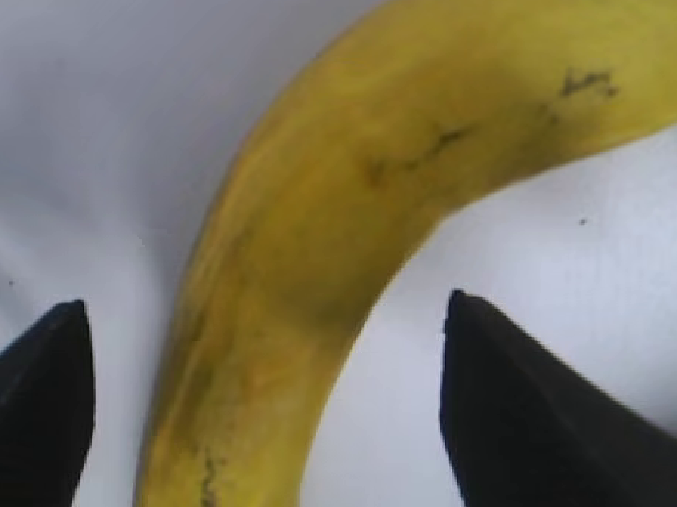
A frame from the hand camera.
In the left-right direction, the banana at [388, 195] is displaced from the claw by 1.9 centimetres right.
